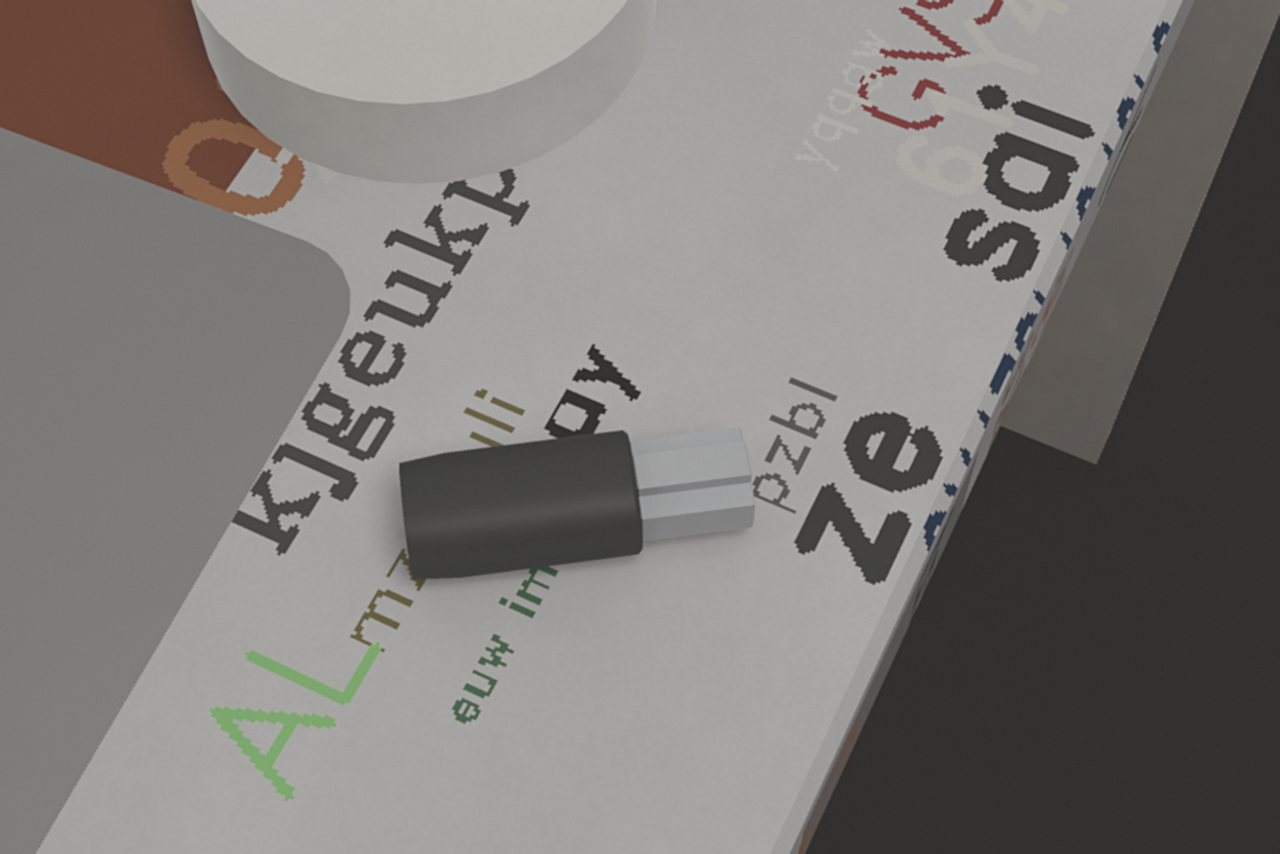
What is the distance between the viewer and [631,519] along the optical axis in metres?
0.263

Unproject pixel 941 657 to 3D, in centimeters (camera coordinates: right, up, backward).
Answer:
(13.5, -10.3, -91.9)

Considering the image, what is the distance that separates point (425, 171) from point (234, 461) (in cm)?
5.2

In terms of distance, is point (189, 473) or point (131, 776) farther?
point (189, 473)

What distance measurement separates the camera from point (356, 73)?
289 mm

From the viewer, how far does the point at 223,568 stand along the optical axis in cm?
27.3

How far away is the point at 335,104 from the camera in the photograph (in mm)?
289

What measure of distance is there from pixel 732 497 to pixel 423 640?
0.146ft

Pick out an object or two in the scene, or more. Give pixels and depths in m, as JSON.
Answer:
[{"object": "plug", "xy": [569, 500], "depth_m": 0.262}]

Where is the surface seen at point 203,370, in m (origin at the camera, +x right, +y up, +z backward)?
(-0.061, 0.008, -0.288)

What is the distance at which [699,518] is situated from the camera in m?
0.267

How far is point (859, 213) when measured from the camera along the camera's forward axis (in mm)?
300

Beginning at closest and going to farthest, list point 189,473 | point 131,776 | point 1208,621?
point 131,776, point 189,473, point 1208,621

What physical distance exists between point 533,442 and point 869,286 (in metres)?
0.058

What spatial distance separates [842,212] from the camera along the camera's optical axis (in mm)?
300

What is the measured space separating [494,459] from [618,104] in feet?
0.233

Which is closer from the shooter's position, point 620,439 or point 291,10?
point 620,439

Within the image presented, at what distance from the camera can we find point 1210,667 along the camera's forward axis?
0.916m
